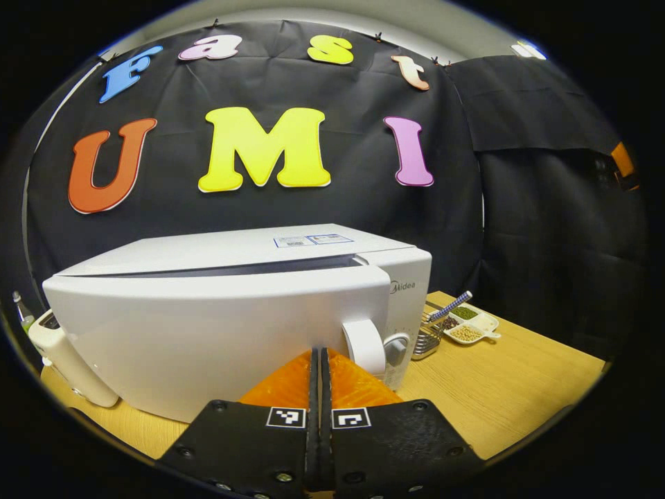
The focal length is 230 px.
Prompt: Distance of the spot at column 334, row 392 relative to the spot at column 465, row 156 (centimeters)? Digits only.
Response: 95.2

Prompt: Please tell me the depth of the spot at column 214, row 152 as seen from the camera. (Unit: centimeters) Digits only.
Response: 44.9

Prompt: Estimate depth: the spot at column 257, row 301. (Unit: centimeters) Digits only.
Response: 11.9

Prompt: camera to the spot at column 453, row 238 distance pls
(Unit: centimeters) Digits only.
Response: 71.9

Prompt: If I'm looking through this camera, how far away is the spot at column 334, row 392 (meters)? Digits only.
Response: 0.083

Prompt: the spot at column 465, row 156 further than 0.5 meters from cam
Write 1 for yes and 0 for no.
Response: 1

